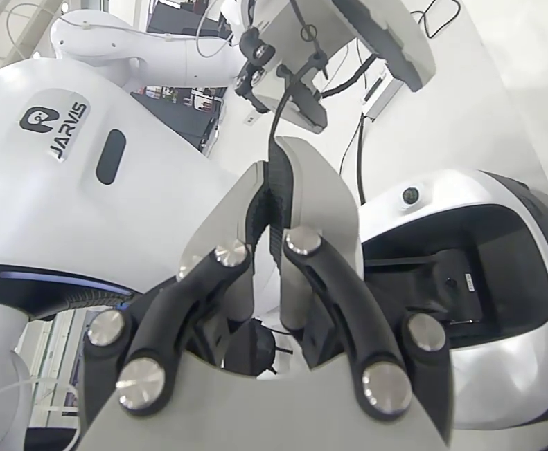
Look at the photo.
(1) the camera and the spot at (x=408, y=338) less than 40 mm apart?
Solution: nope
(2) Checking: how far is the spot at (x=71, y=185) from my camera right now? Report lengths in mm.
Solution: 314 mm
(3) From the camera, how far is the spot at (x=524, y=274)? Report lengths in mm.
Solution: 707 mm
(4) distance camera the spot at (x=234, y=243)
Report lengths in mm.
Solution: 90 mm
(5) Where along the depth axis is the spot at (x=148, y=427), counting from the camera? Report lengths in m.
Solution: 0.060 m
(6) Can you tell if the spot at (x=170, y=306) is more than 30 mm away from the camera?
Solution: yep
